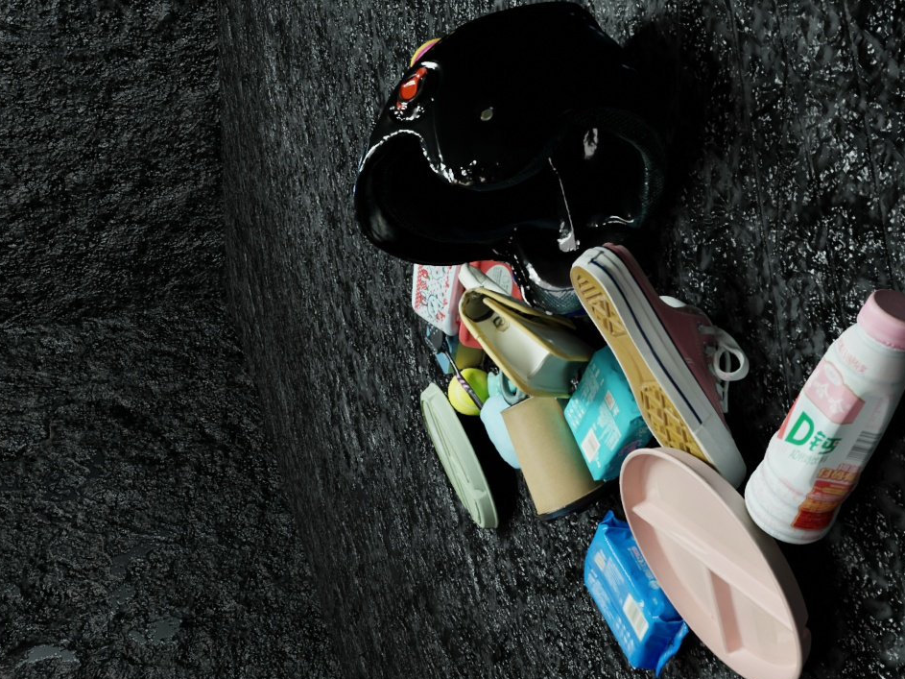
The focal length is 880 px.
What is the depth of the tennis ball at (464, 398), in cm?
120.8
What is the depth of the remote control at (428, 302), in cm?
116.3
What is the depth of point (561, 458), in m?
0.913
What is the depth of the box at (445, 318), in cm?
119.8
